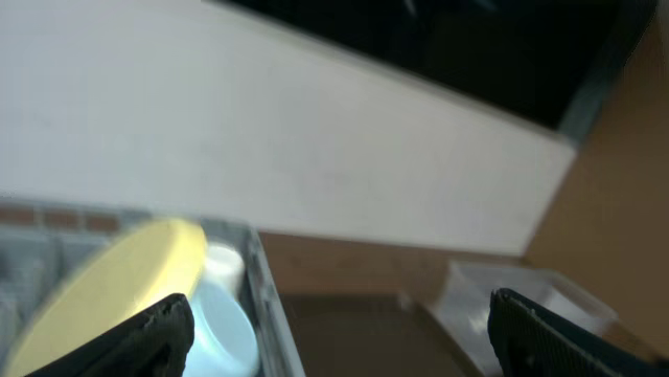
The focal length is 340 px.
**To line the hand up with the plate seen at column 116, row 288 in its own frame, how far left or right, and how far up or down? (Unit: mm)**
left 173 mm / down 115 mm

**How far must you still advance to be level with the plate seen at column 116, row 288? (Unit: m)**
0.132 m

